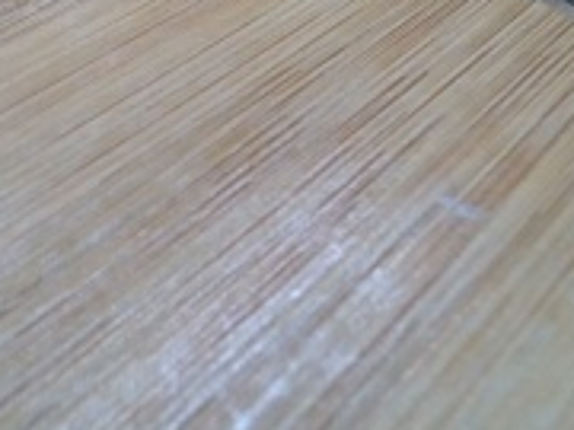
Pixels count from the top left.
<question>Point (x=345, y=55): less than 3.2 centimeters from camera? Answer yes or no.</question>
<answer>no</answer>
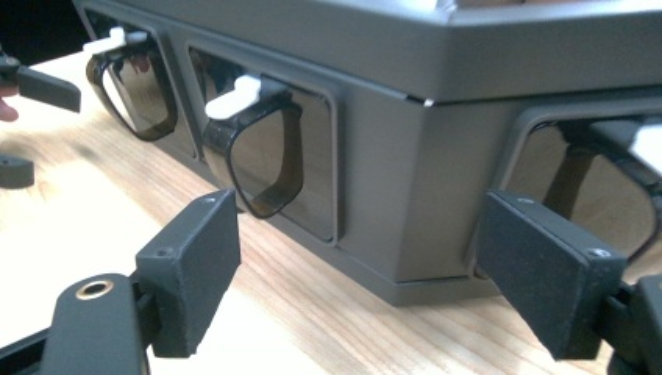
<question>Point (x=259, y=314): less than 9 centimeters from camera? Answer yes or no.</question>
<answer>no</answer>
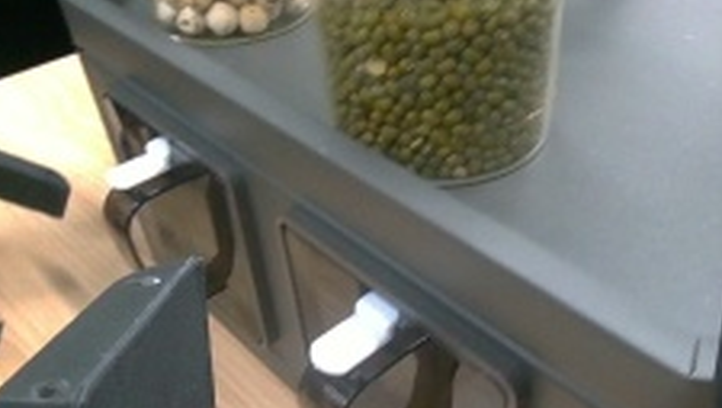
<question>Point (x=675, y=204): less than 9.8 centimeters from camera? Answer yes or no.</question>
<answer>no</answer>
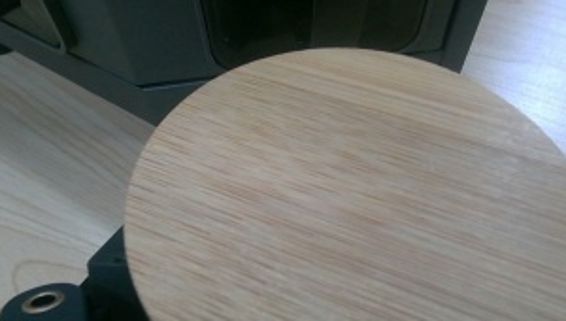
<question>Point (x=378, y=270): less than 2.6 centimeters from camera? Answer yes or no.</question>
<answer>no</answer>
